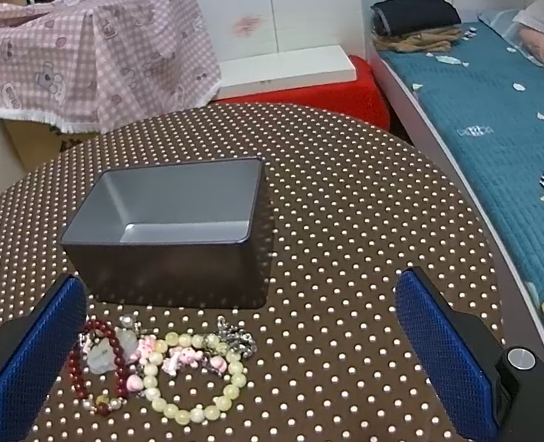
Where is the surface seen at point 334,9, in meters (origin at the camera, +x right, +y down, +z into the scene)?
(0.276, -0.872, 1.509)

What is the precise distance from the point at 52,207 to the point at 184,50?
3.593ft

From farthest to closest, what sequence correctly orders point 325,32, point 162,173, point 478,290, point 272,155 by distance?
point 325,32
point 272,155
point 162,173
point 478,290

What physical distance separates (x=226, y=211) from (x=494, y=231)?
585mm

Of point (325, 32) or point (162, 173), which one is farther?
point (325, 32)

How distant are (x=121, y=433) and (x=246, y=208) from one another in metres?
0.209

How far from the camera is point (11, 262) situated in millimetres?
356

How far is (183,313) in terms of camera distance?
294 mm

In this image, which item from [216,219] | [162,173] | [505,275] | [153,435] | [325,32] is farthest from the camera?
[325,32]

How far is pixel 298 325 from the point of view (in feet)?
0.903

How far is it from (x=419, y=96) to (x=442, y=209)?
0.900 m

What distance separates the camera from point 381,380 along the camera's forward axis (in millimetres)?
232

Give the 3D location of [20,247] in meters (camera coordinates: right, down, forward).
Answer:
(-0.267, 0.036, 0.372)

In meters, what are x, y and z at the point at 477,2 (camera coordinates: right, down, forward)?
(0.945, -0.927, 1.433)

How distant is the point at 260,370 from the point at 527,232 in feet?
2.060

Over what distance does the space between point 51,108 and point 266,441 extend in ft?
3.363

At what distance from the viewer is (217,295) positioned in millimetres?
282

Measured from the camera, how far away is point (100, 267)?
0.276 metres

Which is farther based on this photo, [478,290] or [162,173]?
[162,173]

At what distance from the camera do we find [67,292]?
99mm

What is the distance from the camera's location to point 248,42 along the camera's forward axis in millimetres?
1595

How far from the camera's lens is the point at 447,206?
33.5cm

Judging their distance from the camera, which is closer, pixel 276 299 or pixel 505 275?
pixel 276 299
